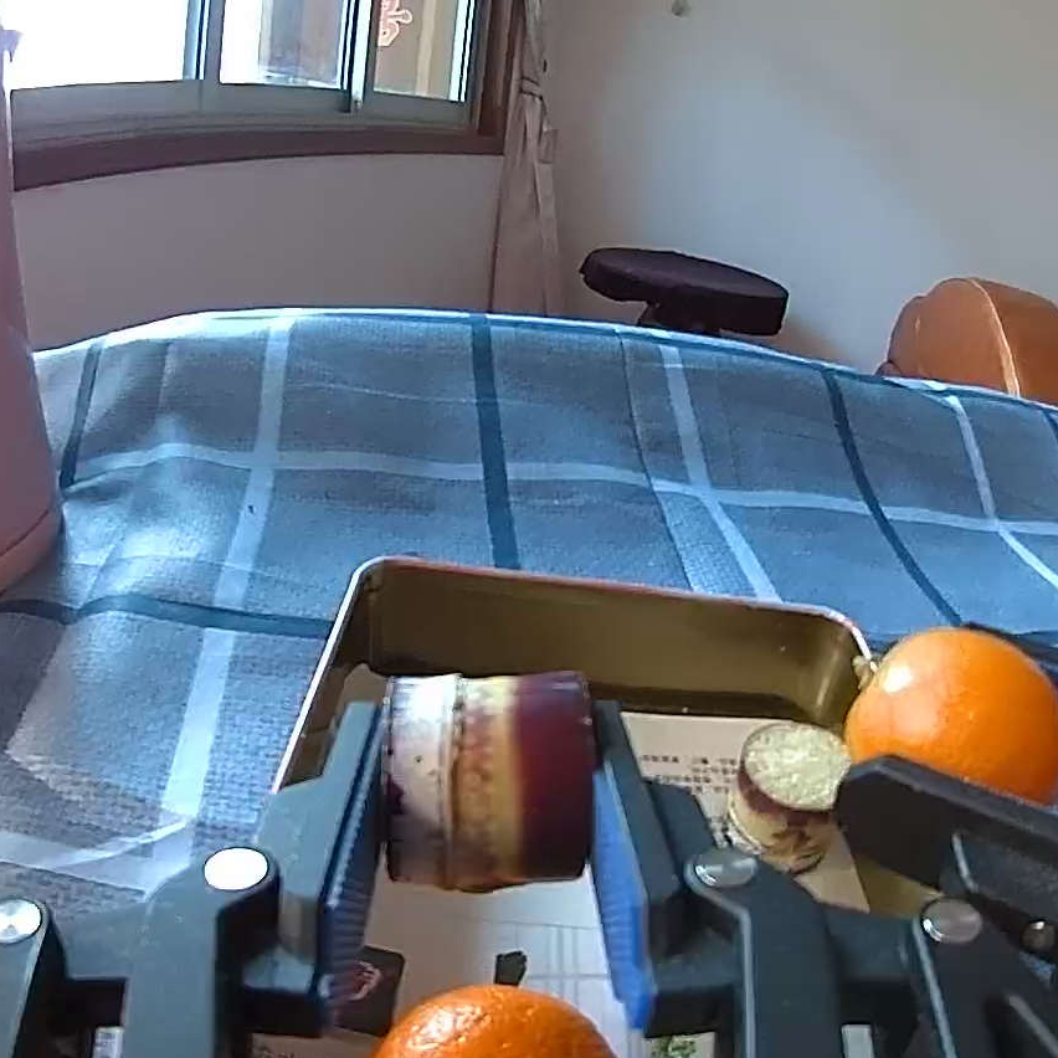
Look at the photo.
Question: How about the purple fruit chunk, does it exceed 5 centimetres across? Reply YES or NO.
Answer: NO

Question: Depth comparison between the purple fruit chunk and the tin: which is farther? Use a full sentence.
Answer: Seen from the camera, of the purple fruit chunk and the tin the further one is the tin.

